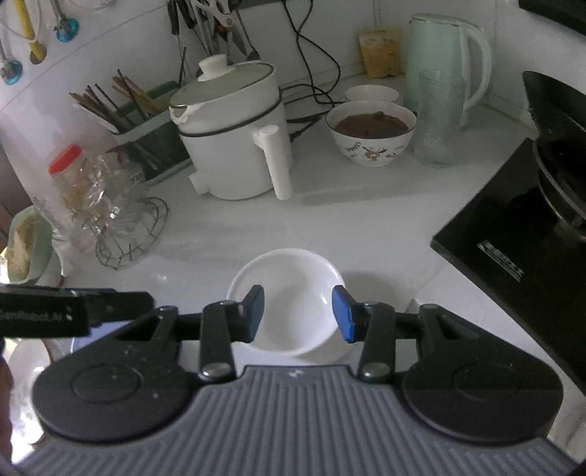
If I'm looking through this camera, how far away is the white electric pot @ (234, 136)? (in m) 0.343 m
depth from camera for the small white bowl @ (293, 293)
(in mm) 309 mm
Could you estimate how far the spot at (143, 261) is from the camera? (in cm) 38.0 cm
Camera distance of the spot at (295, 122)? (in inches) 23.2 in
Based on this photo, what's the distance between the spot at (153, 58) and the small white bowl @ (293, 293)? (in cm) 55.4 cm
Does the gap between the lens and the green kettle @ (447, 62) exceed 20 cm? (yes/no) yes
